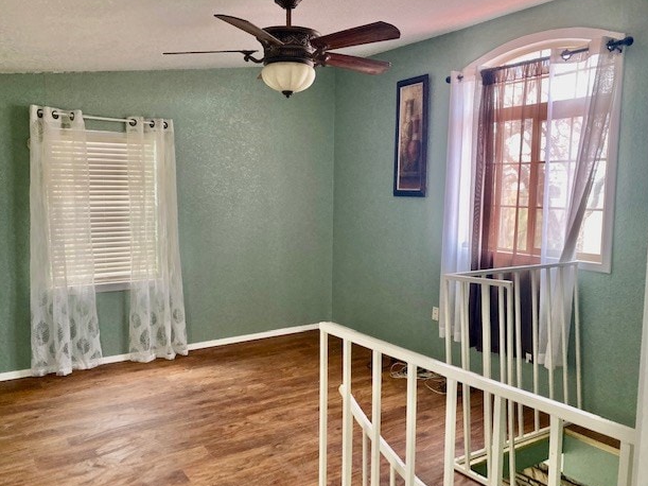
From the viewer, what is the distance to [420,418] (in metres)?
3.32

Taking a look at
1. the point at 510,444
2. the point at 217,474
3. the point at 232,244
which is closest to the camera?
the point at 510,444

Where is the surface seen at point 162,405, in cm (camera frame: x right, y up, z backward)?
(-106, -107, -349)

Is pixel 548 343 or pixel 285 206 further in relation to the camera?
pixel 285 206

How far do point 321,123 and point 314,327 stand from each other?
6.56 ft

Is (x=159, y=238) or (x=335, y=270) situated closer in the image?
(x=159, y=238)

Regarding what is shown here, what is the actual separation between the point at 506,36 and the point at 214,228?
2.74m

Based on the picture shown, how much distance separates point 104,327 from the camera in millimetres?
4243

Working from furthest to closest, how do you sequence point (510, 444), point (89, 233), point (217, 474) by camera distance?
point (89, 233) > point (217, 474) > point (510, 444)

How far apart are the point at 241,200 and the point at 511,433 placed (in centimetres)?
334

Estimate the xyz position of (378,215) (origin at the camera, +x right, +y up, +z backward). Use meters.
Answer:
(0.48, 0.24, -4.73)

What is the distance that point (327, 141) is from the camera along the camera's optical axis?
5208 millimetres

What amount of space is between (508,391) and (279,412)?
2.33m

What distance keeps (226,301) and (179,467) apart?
2167mm

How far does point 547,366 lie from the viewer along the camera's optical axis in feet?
10.1

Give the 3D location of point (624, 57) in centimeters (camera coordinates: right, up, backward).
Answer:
(161, 99, -288)

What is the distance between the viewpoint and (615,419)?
3059 millimetres

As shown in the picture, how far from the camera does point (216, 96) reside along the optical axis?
457 centimetres

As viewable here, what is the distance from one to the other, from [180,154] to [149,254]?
0.87 meters

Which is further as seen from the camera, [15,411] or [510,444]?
[15,411]

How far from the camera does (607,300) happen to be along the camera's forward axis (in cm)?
306

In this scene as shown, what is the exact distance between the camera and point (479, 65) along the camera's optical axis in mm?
3657

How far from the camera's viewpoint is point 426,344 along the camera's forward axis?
426 cm
